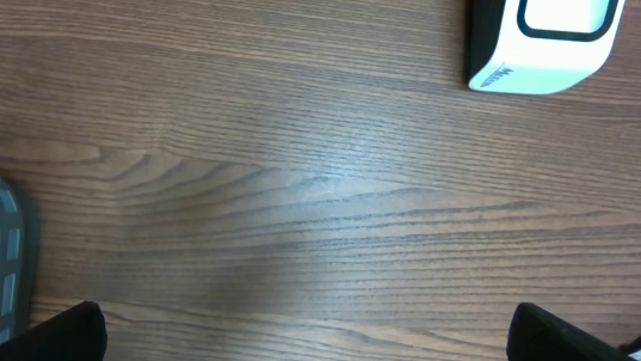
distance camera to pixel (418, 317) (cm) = 33.4
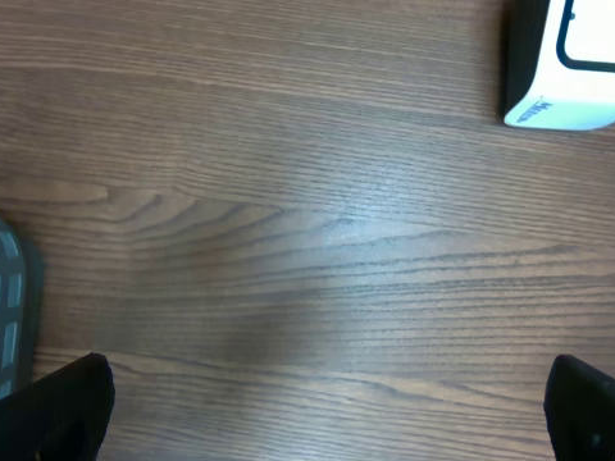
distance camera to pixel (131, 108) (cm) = 32.5
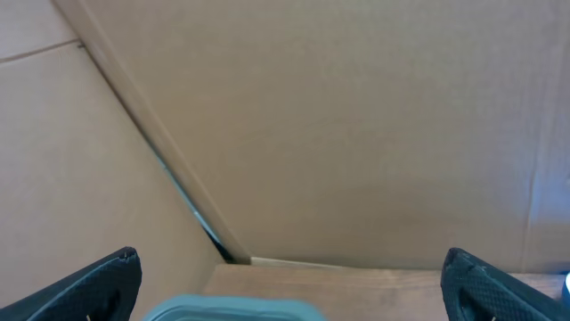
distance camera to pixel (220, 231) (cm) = 84.7
